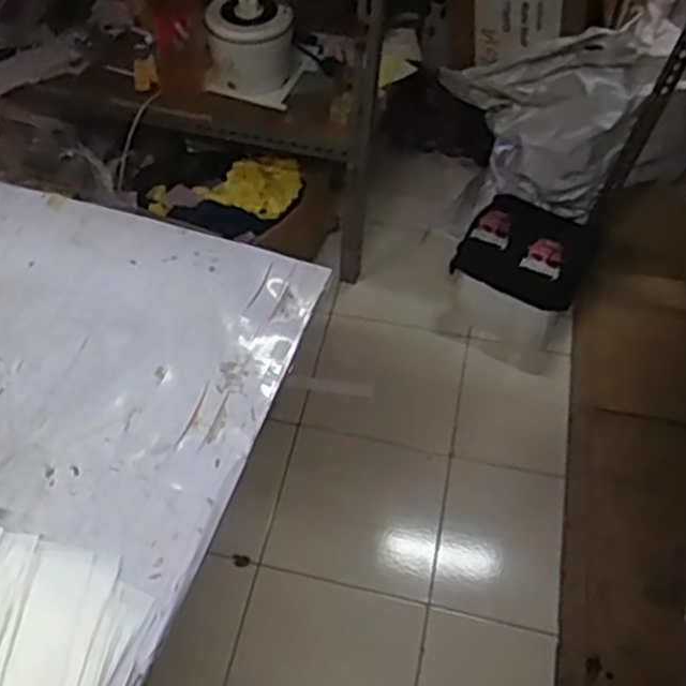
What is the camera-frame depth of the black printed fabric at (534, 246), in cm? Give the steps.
Edge pixels: (467, 228), (586, 276)
Physical size across the line of sight ≈ 26.2 cm
Size in the image = √((586 − 467)² + (276 − 228)²) = 128 px
Focal length ≈ 810 px
Distance = focal length × physical size / size in the image = 810 × 26.2 / 128 = 165.8 cm
